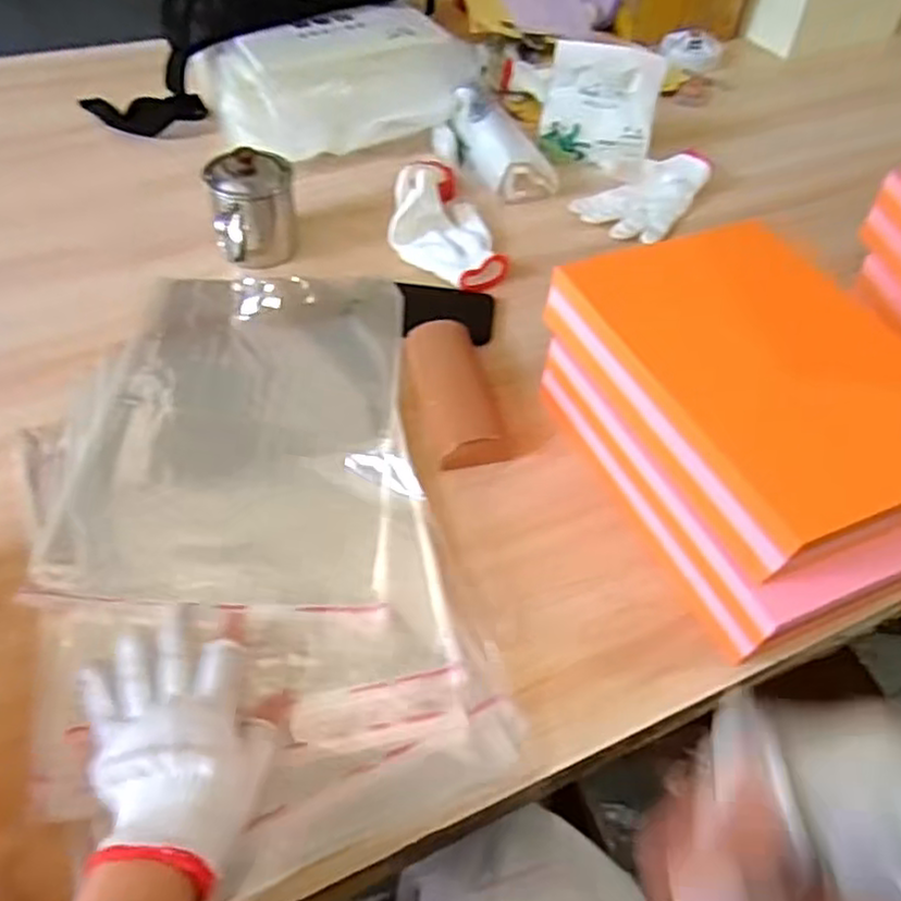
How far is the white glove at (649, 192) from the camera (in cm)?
93.2
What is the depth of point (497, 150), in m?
0.914
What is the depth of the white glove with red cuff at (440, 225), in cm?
85.4
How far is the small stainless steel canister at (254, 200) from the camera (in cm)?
79.9
